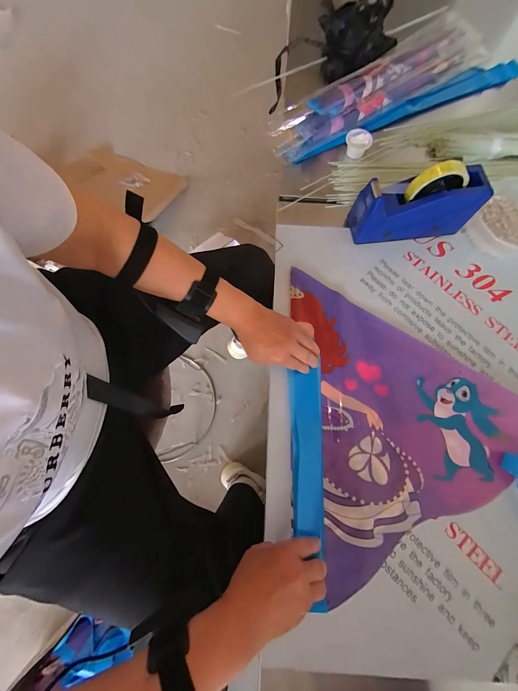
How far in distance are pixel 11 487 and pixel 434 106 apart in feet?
3.110

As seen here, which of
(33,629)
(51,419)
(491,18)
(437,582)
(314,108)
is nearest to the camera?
(51,419)

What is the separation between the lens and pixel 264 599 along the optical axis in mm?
271

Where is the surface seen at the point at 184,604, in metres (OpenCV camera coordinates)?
(-0.083, 0.289, 0.288)

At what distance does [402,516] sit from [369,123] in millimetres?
746

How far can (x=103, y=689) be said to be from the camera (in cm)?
20.9

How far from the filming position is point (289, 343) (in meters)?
0.376

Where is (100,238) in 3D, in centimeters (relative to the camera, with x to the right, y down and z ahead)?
(-16.1, -10.8, 26.1)

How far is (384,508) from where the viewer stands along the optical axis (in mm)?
379

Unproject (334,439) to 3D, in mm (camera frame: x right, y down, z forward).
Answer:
(119, 148, 404)

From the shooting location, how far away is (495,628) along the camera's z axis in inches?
13.58

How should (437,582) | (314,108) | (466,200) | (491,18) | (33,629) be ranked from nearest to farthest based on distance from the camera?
(437,582), (466,200), (314,108), (33,629), (491,18)

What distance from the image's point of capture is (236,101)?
3.483ft

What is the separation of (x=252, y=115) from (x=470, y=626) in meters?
1.559

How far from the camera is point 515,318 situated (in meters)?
0.458

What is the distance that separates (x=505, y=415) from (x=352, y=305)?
28.9 cm

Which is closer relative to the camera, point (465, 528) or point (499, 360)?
point (465, 528)

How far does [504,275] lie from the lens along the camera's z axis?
0.476 meters

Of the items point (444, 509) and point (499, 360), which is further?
point (499, 360)

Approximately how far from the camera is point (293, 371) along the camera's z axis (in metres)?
0.433

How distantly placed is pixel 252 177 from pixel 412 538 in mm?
1230

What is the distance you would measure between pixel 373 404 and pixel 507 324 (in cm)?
29.2
